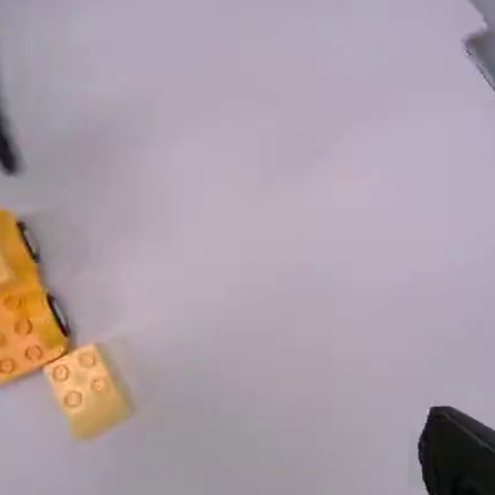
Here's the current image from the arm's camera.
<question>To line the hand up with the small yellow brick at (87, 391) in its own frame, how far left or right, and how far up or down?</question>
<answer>Move the gripper 6.6 cm left and 10.1 cm down.</answer>
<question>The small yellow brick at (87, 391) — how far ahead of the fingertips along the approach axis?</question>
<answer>13.0 cm ahead.</answer>
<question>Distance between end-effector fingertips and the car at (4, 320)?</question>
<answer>Looks like 19.9 cm.</answer>
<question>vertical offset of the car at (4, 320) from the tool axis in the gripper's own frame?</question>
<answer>The up/down offset of the car at (4, 320) from the tool axis, in the gripper's own frame, is 6.7 cm down.</answer>
